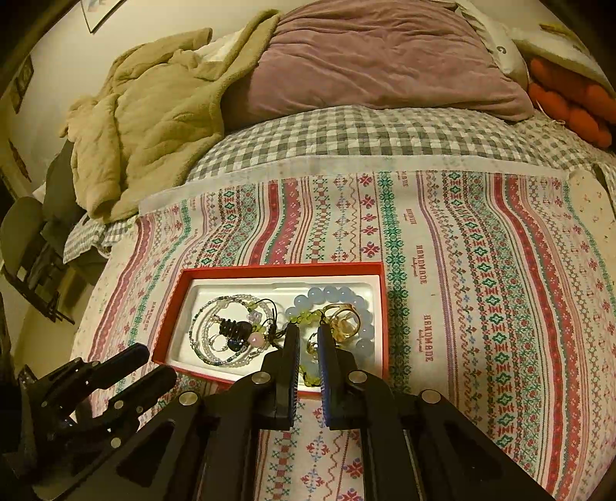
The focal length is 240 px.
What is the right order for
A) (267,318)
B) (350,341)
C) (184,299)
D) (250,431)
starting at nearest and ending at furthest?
(250,431), (350,341), (267,318), (184,299)

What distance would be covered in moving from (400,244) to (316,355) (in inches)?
5.47

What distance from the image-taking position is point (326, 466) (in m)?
0.133

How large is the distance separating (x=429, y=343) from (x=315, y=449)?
122 mm

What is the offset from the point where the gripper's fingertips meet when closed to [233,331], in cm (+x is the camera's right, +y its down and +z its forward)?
(-5.6, 0.7, 3.2)

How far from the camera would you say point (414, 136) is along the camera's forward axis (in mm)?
287

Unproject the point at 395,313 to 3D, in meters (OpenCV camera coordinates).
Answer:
(0.075, 0.037, 0.196)

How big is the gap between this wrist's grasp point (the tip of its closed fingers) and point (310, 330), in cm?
3.3

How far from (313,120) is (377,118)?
0.115 m

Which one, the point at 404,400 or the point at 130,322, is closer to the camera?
the point at 404,400

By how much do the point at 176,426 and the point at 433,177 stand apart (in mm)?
320

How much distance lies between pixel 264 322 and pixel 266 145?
0.302 metres

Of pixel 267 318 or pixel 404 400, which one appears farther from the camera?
pixel 267 318

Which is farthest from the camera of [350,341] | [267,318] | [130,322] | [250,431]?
[130,322]

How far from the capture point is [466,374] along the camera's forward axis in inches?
5.63

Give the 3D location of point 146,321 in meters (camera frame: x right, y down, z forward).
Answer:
(-0.208, 0.064, 0.247)

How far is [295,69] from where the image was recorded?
39.5 centimetres

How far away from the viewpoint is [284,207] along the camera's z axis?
1.029 ft

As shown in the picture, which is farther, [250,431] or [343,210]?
[343,210]

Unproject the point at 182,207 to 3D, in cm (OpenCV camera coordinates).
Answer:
(-21.1, -10.6, 34.6)

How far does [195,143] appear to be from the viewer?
44.8 centimetres

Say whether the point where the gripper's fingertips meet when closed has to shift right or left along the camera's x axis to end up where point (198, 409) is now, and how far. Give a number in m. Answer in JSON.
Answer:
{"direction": "left", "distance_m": 0.038}

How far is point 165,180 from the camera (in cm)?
37.5

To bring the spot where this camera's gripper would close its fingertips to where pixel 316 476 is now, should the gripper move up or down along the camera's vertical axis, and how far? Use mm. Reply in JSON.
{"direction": "down", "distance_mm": 118}

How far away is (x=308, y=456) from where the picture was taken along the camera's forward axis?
14.0 centimetres

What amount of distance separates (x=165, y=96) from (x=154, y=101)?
38 millimetres

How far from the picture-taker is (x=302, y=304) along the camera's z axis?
0.174 m
